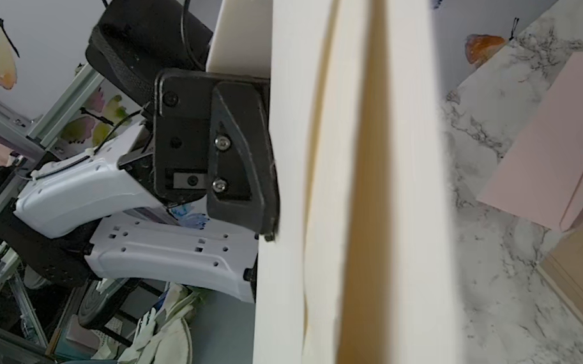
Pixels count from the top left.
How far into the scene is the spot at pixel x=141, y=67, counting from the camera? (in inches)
approximately 10.2 inches
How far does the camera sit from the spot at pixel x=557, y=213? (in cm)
approximately 42.0 centimeters
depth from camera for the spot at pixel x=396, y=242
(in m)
approximately 0.076 meters
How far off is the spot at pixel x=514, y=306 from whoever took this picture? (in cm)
approximately 40.3 centimeters
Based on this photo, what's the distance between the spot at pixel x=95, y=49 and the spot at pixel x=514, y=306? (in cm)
approximately 40.6 centimeters
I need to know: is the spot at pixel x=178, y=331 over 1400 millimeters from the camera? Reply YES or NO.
NO
